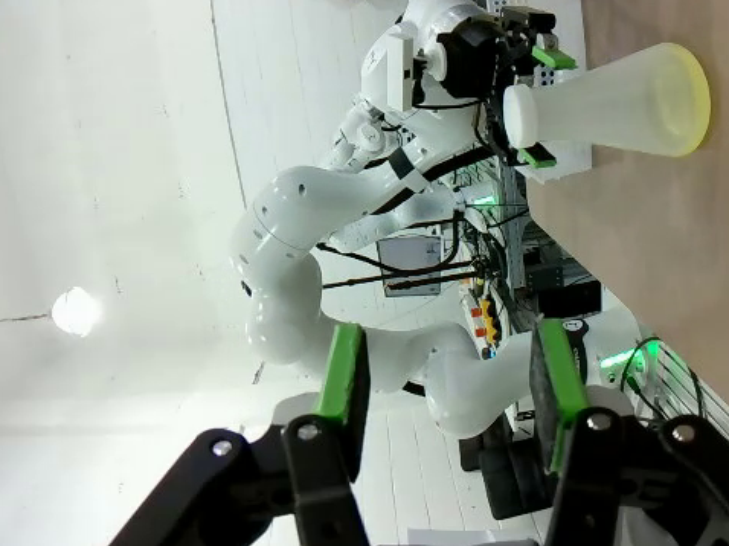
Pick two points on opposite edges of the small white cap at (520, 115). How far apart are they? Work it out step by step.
True span ≈ 5.3 cm
Opposite edges: (518, 84), (522, 146)
Apparent span = √((522 - 518)² + (146 - 84)²) = 62 px
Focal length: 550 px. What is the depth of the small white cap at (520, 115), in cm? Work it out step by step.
Distance from the camera = focal length · true span / apparent span = 550 · 5.3 / 62 = 47.0 cm
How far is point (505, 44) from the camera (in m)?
0.504
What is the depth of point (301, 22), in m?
4.140
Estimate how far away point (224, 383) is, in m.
4.216
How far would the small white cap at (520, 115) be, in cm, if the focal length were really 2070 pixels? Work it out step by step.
Distance from the camera = focal length · true span / apparent span = 2070 · 5.3 / 62 = 177.0 cm
